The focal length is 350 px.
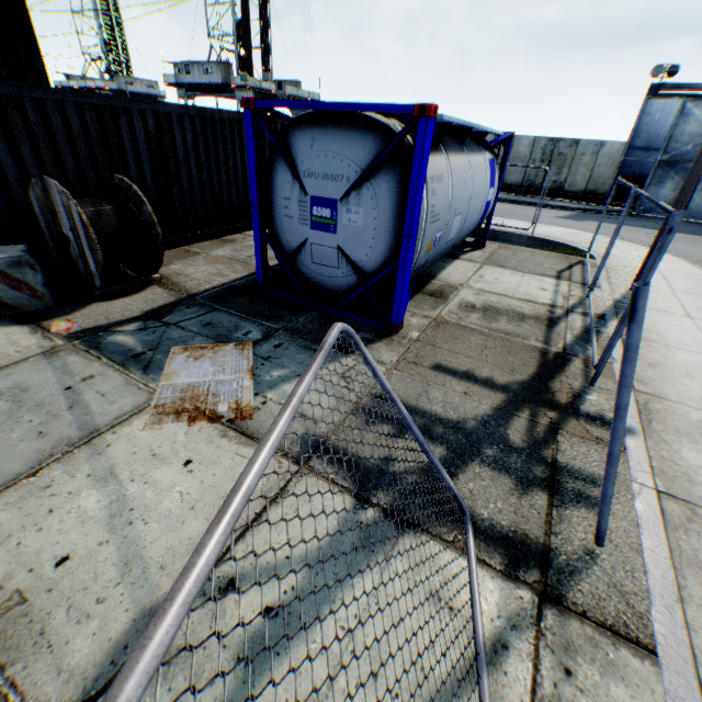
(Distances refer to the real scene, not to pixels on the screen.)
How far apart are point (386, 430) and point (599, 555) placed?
6.52ft

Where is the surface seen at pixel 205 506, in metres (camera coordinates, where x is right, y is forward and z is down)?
(-1.18, 2.85, 1.26)

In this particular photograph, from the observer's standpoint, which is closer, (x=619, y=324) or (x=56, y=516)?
(x=56, y=516)

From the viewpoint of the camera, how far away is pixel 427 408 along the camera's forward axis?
4.08 metres

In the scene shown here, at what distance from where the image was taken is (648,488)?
3.30m

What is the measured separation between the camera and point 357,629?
2.21 metres

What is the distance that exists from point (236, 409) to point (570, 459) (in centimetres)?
353

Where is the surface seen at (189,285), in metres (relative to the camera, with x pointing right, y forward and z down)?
(-3.10, 6.73, -1.25)

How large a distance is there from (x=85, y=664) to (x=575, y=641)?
294 cm

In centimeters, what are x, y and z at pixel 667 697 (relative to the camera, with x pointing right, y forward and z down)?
(182, 202, 199)

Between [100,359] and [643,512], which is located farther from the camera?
[100,359]

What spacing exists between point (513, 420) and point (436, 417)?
90cm

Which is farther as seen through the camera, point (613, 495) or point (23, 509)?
point (613, 495)

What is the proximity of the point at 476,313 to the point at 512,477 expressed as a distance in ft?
12.5

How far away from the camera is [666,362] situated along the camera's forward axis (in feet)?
17.6

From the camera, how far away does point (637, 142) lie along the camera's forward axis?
19.9m

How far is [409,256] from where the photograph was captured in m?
5.00

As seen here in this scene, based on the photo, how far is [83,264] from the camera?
225 inches

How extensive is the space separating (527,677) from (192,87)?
50.8 m

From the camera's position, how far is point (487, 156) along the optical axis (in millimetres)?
8461

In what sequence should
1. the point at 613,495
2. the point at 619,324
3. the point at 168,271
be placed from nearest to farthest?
the point at 613,495, the point at 619,324, the point at 168,271

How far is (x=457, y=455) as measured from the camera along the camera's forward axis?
3492mm

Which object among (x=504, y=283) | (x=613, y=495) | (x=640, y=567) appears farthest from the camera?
(x=504, y=283)
